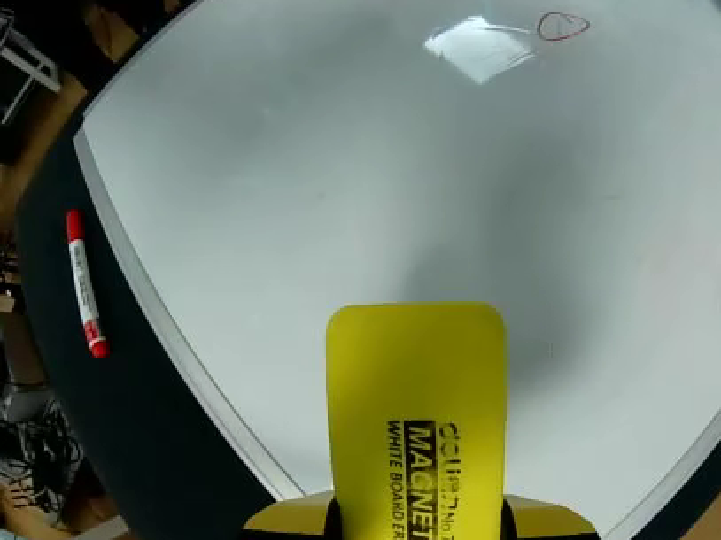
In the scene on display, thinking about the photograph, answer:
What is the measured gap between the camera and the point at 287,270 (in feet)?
0.68

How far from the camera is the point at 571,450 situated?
0.15 metres

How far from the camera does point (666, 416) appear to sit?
144mm

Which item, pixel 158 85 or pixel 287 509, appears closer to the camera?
pixel 287 509

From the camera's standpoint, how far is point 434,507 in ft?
0.25

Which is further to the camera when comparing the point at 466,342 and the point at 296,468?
the point at 296,468

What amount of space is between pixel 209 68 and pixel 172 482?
1.031 ft

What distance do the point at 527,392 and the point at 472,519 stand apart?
10.9cm

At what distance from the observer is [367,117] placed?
21.7 cm

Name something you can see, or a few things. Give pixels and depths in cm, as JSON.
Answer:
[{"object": "flat yellow eraser", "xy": [415, 418], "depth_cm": 8.3}]

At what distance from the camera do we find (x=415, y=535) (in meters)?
0.07

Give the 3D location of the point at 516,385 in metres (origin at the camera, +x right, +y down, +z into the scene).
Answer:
(0.078, 0.056, 0.169)

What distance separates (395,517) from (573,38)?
0.30 meters

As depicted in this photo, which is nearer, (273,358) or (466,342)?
(466,342)

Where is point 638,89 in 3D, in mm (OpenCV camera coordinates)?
(181, -139, 185)

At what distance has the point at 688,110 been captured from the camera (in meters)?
0.17

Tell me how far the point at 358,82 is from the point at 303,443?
22.1 centimetres

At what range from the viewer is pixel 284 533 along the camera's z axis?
70mm
